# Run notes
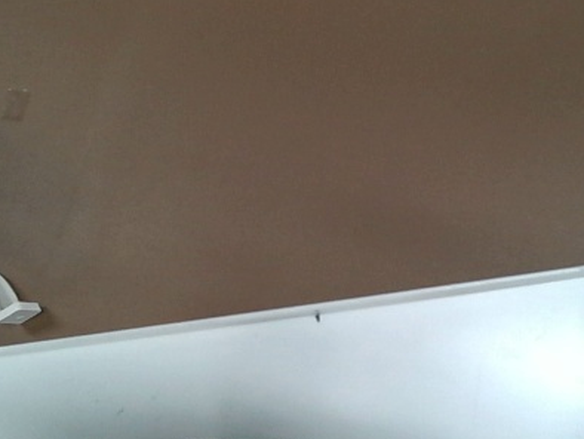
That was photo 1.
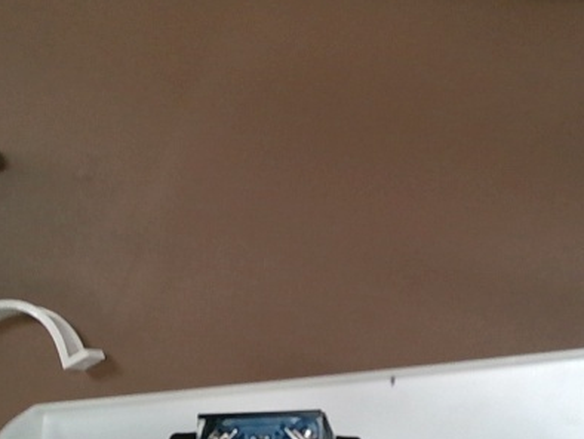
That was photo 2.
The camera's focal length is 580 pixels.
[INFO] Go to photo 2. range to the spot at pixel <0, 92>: 0.63 m
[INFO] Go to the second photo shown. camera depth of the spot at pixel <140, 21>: 0.62 m
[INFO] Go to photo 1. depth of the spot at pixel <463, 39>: 0.44 m
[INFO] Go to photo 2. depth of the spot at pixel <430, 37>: 0.52 m
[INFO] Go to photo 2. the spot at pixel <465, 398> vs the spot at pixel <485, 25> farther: the spot at pixel <485, 25>
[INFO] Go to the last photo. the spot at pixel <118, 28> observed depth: 0.62 m
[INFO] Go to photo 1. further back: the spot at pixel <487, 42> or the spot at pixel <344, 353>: the spot at pixel <487, 42>
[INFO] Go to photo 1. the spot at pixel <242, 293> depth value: 0.42 m
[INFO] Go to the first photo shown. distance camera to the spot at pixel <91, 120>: 0.50 m
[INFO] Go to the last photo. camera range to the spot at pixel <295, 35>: 0.56 m
